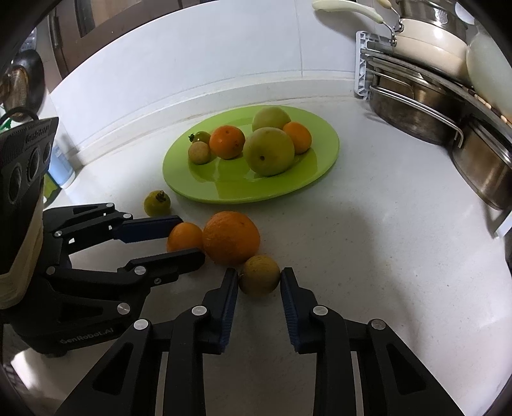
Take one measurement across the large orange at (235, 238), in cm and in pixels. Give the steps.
True size ≈ 3.9 cm
Opposite edges: (203, 238), (260, 238)
Size in the image = 260 - 203 = 57 px
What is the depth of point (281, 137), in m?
0.166
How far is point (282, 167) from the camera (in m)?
0.176
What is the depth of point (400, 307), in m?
0.105
